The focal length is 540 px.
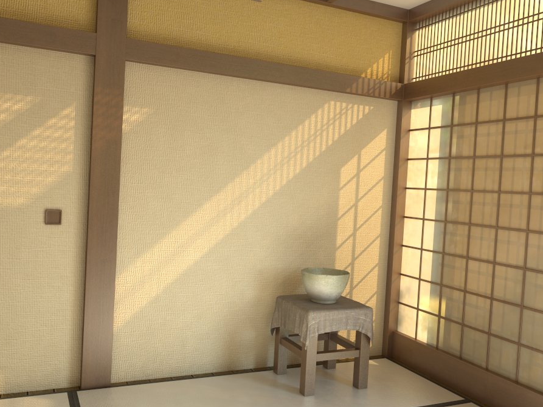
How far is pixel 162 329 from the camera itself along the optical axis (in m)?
3.91

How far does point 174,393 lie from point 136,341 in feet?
1.58

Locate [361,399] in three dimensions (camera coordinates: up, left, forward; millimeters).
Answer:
(-1342, -616, 3675)

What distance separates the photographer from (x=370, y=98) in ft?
14.9

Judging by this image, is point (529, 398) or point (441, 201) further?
point (441, 201)

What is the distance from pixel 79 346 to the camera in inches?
145

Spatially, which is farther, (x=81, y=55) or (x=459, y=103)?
(x=459, y=103)

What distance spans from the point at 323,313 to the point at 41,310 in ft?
6.14

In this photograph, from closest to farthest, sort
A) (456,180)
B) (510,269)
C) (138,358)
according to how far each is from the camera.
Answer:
(510,269)
(138,358)
(456,180)

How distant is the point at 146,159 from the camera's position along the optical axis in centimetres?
380

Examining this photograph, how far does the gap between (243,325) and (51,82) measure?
87.0 inches

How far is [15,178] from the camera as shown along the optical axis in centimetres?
347

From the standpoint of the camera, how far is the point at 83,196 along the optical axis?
3.64 metres

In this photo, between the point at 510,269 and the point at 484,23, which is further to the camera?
the point at 484,23

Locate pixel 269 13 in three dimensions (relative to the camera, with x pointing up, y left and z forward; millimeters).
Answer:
(1450, 18, 4119)

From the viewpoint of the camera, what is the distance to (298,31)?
423 centimetres

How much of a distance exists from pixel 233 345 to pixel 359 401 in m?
1.06

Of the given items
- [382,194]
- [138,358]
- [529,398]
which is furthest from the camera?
[382,194]

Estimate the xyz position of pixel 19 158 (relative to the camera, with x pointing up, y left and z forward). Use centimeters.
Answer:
(29, 160, 347)

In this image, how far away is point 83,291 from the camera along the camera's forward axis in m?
3.68

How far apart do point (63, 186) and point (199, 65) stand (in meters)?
1.25

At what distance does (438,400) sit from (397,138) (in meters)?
2.14

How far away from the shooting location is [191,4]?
3871 millimetres
